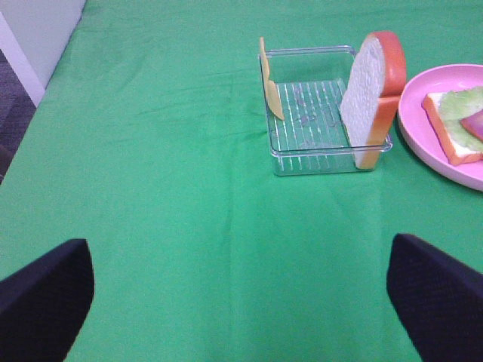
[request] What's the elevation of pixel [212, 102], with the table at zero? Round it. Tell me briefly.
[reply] Its height is 0.00 m.
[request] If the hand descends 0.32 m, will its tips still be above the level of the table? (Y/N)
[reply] N
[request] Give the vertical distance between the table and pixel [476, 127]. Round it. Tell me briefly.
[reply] It's 0.03 m up.
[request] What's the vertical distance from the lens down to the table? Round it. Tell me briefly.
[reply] The camera is at 0.36 m.
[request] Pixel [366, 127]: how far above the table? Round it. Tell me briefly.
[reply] It's 0.06 m up.
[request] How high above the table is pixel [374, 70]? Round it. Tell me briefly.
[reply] It's 0.12 m up.
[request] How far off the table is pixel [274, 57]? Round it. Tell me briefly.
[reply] Its height is 0.03 m.
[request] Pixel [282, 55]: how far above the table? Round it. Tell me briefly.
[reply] Its height is 0.03 m.
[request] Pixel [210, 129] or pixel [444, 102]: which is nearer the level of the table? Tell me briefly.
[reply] It's pixel [210, 129].
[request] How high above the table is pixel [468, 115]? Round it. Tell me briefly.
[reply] Its height is 0.03 m.
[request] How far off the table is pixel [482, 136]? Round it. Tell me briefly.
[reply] Its height is 0.03 m.
